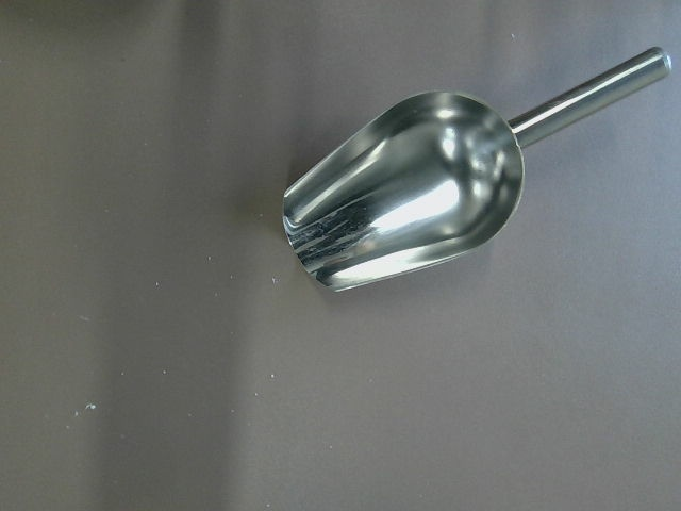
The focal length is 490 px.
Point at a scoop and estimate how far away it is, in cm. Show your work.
Location: (421, 186)
Edges: (439, 92), (516, 206)
Size in the image = sqrt((516 - 439)^2 + (206 - 92)^2) = 138 px
Physical size ≈ 8.0 cm
Distance from the camera = focal length * physical size / size in the image = 490 * 8.0 / 138 = 28.4 cm
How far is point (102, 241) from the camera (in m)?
0.32
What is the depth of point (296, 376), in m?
0.32
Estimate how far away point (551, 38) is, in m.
0.33
